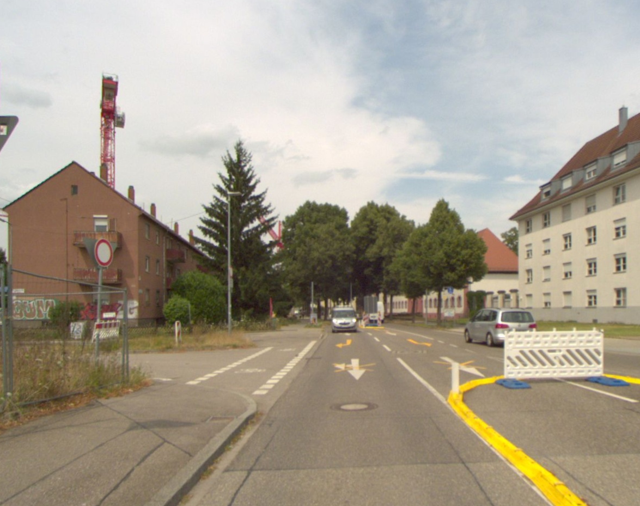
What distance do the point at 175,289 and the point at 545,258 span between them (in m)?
35.9

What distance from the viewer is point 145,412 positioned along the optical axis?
7.78 meters

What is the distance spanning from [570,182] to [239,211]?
103 feet

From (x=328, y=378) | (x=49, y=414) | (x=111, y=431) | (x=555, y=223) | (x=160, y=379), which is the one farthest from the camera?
(x=555, y=223)

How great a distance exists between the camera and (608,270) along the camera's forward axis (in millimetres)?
38473

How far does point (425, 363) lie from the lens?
14.9 metres

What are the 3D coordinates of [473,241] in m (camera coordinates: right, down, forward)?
(13.16, -0.95, 41.33)

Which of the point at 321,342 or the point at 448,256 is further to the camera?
the point at 448,256

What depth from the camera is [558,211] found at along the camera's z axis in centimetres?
4663

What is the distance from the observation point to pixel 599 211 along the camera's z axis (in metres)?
40.1

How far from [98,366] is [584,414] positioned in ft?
28.1

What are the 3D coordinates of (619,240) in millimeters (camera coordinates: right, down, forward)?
(23600, -1034, 37352)

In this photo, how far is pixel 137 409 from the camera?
8.26 m

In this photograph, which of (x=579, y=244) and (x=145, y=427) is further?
(x=579, y=244)

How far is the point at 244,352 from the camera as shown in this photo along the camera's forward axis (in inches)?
823

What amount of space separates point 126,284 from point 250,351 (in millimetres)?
22663

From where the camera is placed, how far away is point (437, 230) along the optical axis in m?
42.8

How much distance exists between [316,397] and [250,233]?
143ft

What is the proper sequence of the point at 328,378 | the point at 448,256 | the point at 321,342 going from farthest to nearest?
the point at 448,256, the point at 321,342, the point at 328,378

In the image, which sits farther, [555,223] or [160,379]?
[555,223]

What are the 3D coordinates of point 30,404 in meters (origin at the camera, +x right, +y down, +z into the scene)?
(-3.98, 2.12, 7.06)

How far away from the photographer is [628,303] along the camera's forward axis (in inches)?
1406

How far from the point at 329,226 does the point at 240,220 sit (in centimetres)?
1904
